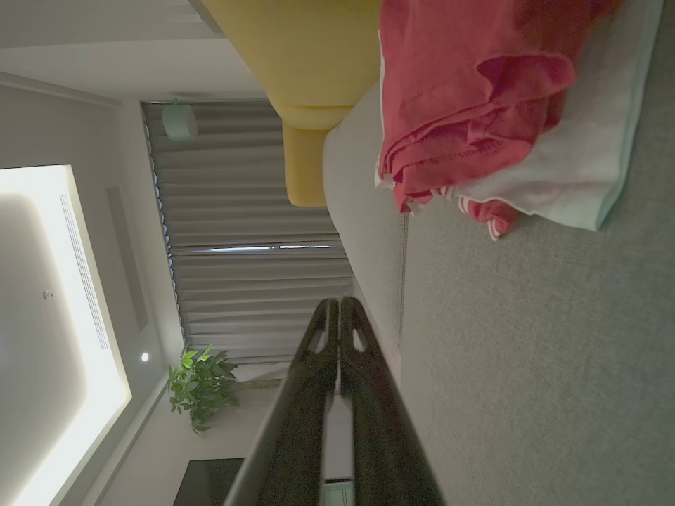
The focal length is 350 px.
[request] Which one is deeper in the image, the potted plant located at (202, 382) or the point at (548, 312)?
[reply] The potted plant located at (202, 382).
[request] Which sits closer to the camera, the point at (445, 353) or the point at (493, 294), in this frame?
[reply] The point at (493, 294).
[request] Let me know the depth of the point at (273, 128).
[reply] Approximately 3.44 meters.
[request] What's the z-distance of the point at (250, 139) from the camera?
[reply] Approximately 3.45 meters.
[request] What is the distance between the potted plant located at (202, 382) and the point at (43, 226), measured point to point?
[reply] Approximately 1.80 meters.
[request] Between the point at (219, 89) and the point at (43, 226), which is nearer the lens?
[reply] The point at (43, 226).
